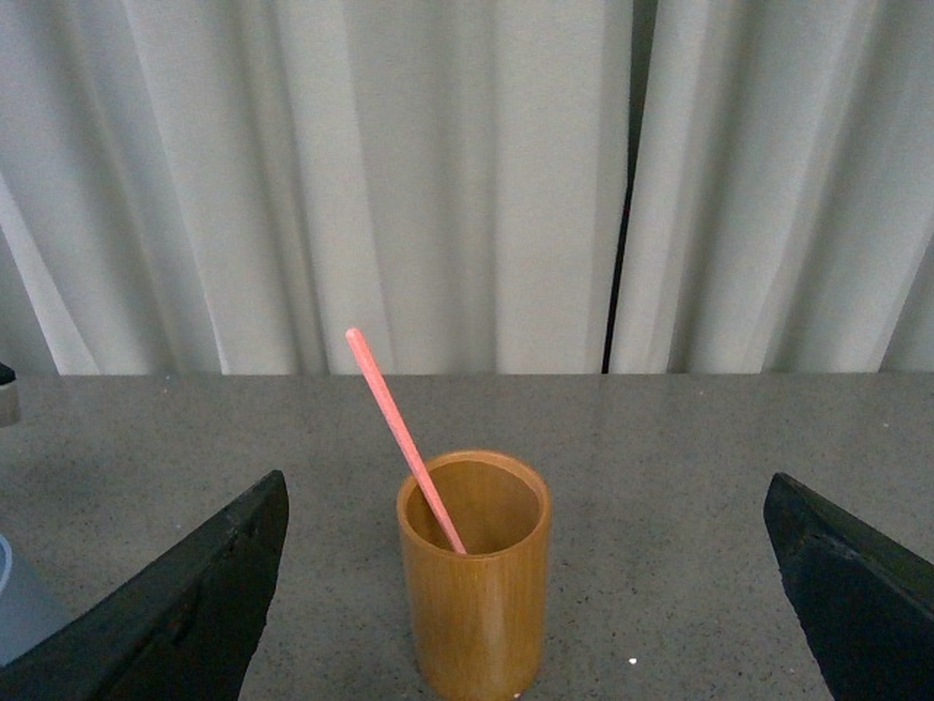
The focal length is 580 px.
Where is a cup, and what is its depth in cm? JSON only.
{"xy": [475, 602], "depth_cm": 29.0}
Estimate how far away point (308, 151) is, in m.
0.55
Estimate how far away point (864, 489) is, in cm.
49.6
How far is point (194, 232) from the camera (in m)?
0.57
